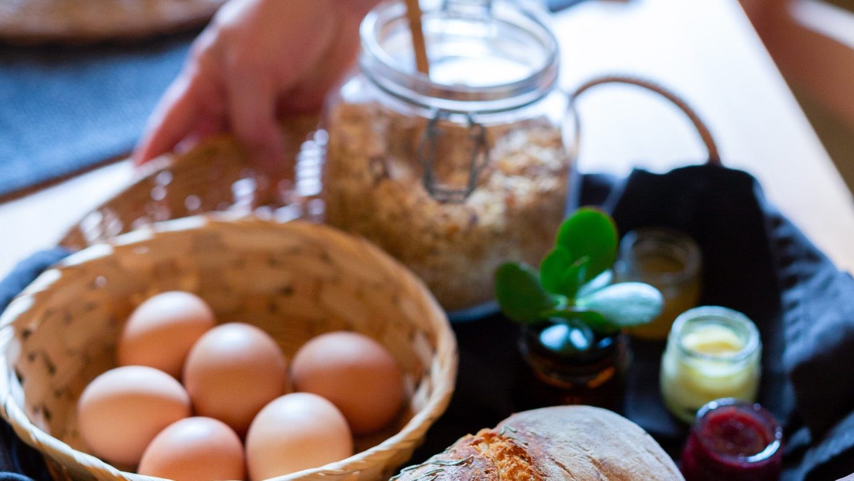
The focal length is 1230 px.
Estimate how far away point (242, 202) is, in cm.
72.6
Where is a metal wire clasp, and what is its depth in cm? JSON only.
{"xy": [431, 159], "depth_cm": 61.6}
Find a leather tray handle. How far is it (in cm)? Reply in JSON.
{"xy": [653, 89], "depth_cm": 65.5}
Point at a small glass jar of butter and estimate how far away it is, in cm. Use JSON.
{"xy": [710, 360], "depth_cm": 57.7}
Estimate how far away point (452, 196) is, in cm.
61.0
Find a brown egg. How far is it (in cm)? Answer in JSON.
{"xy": [234, 373], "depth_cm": 57.0}
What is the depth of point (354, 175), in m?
0.635
